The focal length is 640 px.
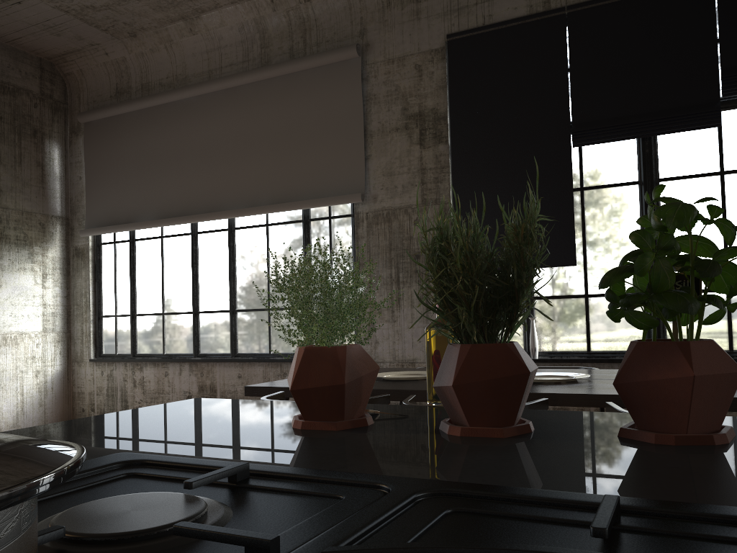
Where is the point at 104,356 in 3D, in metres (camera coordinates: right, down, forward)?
(-3.74, 0.84, 9.01)

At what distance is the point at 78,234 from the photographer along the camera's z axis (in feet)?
30.1

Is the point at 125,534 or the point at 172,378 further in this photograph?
the point at 172,378

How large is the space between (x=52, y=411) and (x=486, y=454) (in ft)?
31.0

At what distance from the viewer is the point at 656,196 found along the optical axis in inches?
31.4

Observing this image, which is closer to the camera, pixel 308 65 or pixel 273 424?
pixel 273 424

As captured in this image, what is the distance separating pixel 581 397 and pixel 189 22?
23.0 ft

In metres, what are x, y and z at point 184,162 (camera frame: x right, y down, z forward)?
(-2.39, -1.75, 8.28)

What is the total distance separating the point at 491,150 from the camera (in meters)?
6.50

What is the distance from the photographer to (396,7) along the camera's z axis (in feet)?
23.0

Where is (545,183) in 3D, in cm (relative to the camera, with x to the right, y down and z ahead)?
(173, -112, 626)

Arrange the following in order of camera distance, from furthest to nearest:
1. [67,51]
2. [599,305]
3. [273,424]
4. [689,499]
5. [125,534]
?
[67,51] > [599,305] > [273,424] > [689,499] > [125,534]

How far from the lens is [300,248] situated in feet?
25.0

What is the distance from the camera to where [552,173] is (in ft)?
20.4

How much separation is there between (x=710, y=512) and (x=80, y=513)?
47 centimetres

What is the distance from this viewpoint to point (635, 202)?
5961 millimetres

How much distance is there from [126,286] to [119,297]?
0.63ft

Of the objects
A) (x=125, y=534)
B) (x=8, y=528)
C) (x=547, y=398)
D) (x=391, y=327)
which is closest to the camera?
(x=8, y=528)

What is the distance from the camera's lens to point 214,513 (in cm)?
50

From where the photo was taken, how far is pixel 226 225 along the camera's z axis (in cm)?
812

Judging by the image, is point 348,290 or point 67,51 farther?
point 67,51

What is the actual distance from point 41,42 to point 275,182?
12.9ft

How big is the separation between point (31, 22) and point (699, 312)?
9211 millimetres
